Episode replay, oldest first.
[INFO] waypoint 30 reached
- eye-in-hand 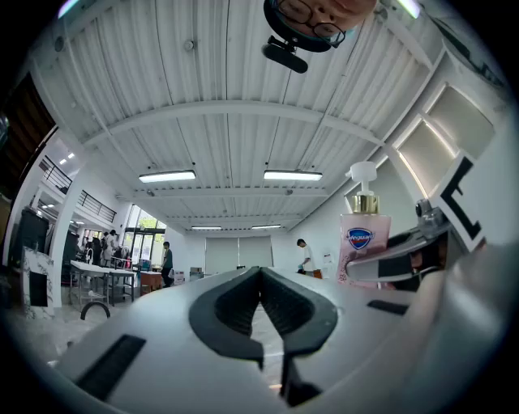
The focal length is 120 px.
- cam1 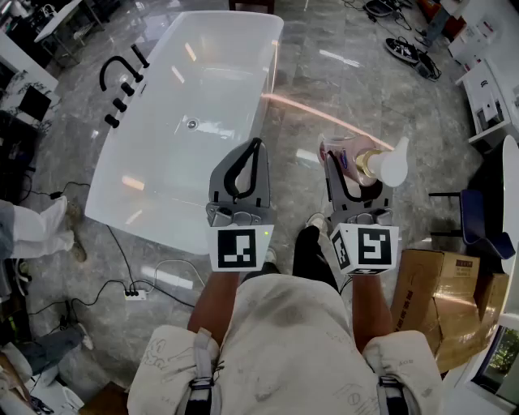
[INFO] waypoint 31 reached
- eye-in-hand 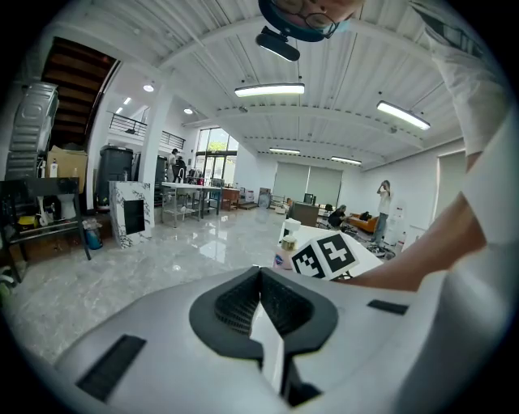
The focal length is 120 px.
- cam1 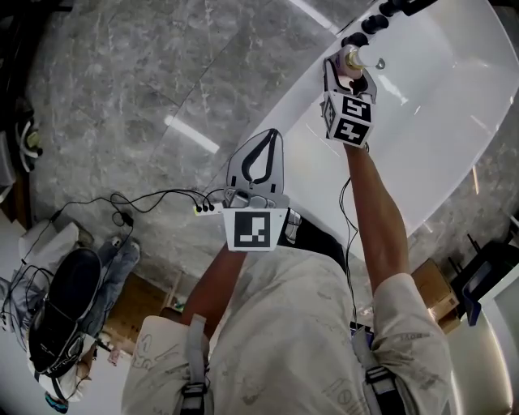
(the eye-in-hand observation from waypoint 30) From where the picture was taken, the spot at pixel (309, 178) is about 2.4 m away.
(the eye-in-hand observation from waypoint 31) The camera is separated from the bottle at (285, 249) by 0.3 m.
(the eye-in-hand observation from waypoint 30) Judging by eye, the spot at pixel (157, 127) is 1.4 m from the camera.
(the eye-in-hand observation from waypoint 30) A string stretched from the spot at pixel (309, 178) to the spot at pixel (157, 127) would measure 2.9 m.
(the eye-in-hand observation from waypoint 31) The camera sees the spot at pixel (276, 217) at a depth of 4.6 m.
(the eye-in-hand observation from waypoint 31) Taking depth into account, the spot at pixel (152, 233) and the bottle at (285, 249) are 2.3 m apart.
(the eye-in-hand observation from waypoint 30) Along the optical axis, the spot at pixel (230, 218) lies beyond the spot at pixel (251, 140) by 2.9 m.
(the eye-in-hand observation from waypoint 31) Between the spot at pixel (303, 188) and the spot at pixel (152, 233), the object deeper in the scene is the spot at pixel (303, 188).
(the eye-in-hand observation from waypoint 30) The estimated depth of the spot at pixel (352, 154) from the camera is 2.2 m.
